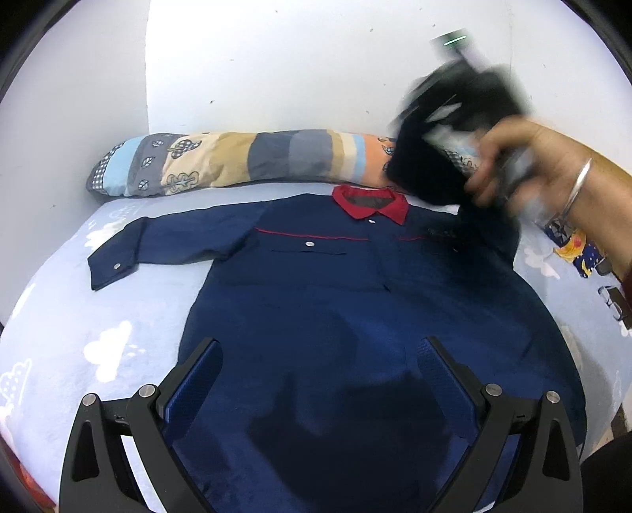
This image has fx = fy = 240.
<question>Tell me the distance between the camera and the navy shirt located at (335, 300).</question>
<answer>about 29.7 cm</answer>
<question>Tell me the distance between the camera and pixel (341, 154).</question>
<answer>about 55.7 cm</answer>
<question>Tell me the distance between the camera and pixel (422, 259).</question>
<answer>about 36.5 cm</answer>
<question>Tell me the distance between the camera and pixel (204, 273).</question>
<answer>about 33.9 cm</answer>
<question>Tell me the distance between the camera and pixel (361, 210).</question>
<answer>about 47.2 cm</answer>
